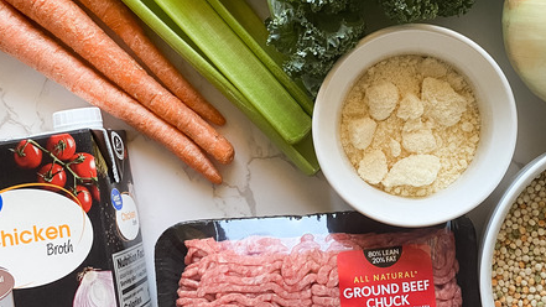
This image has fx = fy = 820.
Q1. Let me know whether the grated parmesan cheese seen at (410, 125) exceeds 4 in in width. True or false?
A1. false

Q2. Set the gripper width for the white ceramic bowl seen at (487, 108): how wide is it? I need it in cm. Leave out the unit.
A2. 10.2

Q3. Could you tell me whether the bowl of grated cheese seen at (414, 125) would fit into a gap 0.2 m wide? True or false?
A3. true

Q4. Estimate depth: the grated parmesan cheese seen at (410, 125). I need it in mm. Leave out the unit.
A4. 432

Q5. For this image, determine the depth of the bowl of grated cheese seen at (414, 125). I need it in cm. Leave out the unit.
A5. 43.2

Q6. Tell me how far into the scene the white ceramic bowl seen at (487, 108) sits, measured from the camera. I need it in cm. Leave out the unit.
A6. 43.3

